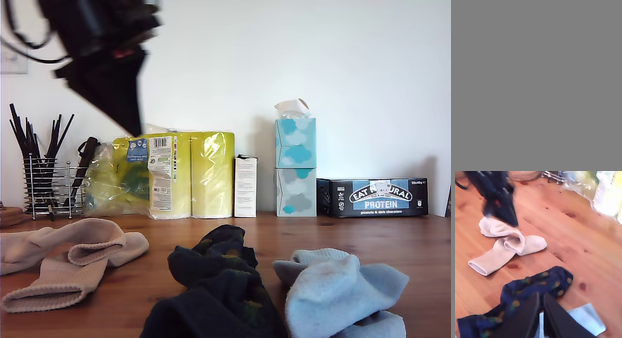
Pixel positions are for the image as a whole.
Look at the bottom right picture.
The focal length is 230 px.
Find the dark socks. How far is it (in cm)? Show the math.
Position in the image: (524, 293)
Edges: (459, 332), (568, 270)
Apparent span = √((568 − 459)² + (332 − 270)²) = 125 px
True span ≈ 28.3 cm
Distance from the camera = focal length × true span / apparent span = 230 × 28.3 / 125 = 52.1 cm
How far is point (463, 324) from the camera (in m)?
0.424
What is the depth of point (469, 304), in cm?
51.3
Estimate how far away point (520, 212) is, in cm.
80.7
